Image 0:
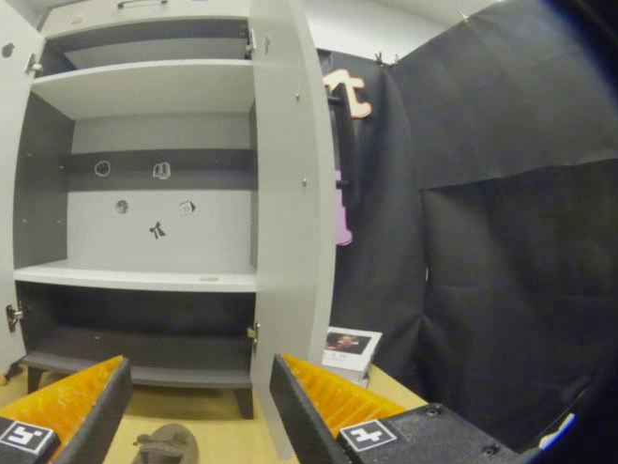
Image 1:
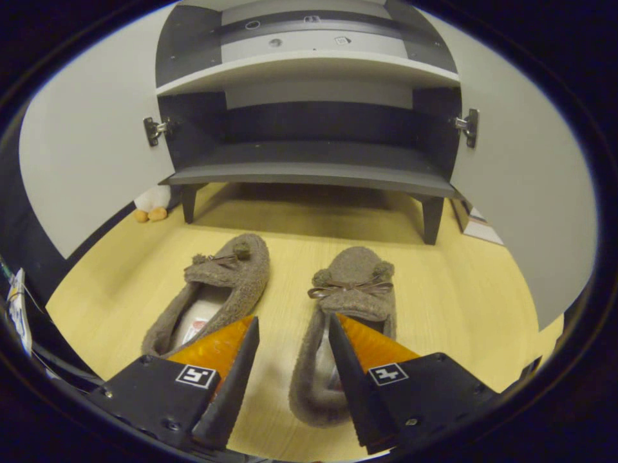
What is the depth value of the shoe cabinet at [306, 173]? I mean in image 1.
9.8 inches
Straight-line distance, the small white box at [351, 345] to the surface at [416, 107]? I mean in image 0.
42.6 inches
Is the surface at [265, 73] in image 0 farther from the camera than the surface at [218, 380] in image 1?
yes
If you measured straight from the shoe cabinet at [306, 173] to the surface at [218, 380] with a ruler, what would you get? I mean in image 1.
9.7 inches
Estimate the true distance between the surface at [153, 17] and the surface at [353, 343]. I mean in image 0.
39.5 inches
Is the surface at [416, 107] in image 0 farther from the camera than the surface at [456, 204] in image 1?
yes
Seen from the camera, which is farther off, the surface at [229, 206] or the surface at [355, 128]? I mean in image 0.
the surface at [355, 128]
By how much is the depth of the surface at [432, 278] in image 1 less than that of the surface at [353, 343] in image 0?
19.1 inches
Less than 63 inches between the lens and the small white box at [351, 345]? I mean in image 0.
yes
